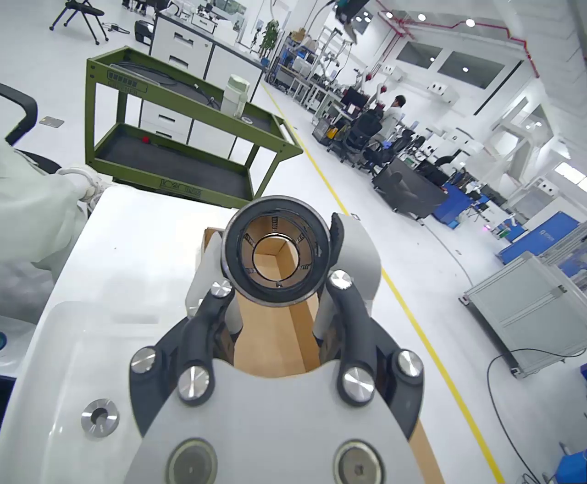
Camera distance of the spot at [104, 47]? The depth is 8.8 ft.
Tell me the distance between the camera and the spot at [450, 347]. About 5.7 ft.
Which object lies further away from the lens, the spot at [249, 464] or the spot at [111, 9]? The spot at [111, 9], I'd say.
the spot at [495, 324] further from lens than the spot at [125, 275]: Yes.
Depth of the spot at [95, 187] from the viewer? Around 1.9 ft.
